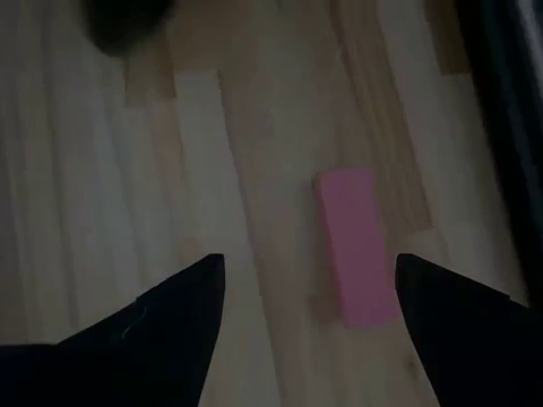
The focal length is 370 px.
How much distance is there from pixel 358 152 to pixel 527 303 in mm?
112

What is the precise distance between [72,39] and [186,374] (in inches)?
7.58

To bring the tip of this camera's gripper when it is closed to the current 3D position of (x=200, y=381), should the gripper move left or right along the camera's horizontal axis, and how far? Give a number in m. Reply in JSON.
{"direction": "left", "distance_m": 0.029}

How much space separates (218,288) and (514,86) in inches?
6.82

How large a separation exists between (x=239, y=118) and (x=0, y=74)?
0.13 m

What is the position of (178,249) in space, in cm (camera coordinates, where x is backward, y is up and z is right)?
(-18.3, -2.3, -4.6)

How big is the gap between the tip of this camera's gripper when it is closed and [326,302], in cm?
7.7

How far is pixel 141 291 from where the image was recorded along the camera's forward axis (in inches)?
7.13

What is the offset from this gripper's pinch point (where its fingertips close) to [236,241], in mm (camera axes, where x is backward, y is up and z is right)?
(-74, 0, -30)

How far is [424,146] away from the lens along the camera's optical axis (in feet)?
0.61

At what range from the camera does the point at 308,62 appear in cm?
19.2

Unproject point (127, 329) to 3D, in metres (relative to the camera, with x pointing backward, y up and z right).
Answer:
(-0.063, -0.021, -0.024)

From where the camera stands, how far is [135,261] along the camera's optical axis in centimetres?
18.3

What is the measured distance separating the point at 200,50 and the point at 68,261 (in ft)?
0.42

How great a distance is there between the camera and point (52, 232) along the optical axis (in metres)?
0.18

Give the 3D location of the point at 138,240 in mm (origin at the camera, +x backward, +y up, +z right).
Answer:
(-184, -18, -66)

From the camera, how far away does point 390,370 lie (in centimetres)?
17.5

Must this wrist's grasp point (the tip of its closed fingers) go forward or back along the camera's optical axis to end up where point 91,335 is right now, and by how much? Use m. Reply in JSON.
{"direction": "back", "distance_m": 0.048}

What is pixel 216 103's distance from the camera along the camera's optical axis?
7.50 inches

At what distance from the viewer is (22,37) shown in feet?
0.65

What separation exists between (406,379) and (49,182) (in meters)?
0.20

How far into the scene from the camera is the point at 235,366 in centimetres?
17.6
